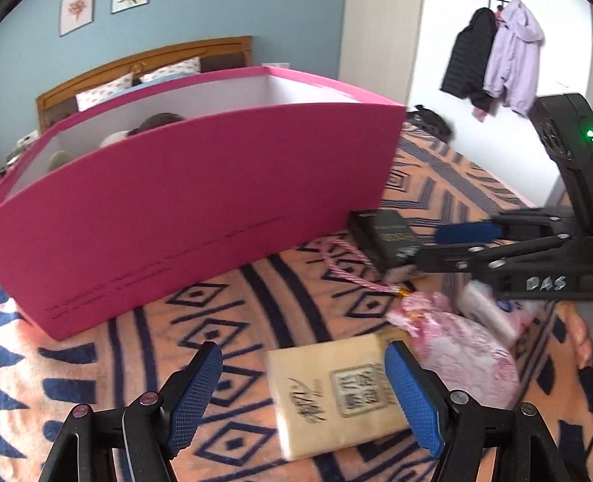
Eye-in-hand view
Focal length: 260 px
- How far away does the tall pink cardboard box at (x=200, y=214) sit from the point where this was shot in millimeters?
- 140 millimetres.
- the depth at the spot at (x=488, y=231) in millimeters?
- 163 millimetres.
- Please estimate how far the tall pink cardboard box at (x=200, y=214) lies from the tan paper packet at (x=337, y=396). Measure in millimeters.
- 115 millimetres.
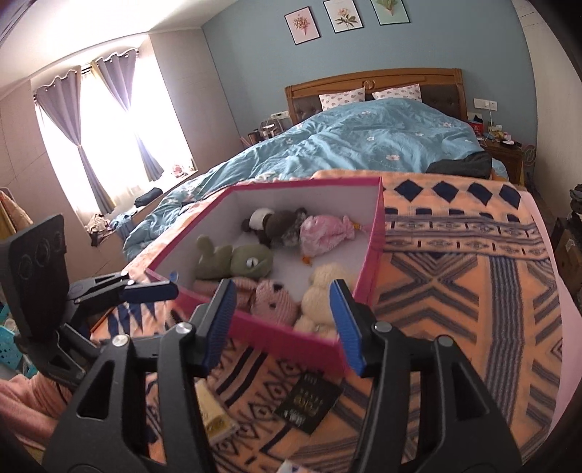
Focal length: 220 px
- How far away does the spot at (x=363, y=166) sit from the point where this was shot in millimeters?
- 808 millimetres.
- the depth at the black packet at (x=309, y=402) in millimeters?
- 169 millimetres.
- Please estimate how far the spot at (x=363, y=166) lies from the black packet at (x=309, y=402). Measure in millimeters.
- 813 millimetres.
